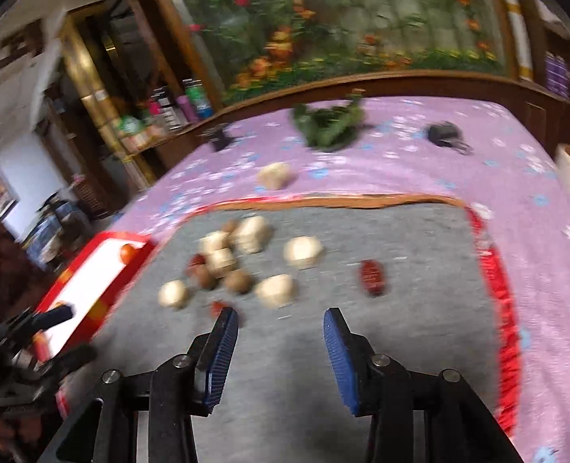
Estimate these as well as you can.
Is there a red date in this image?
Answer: Yes.
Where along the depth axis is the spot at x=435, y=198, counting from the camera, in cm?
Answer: 20.4
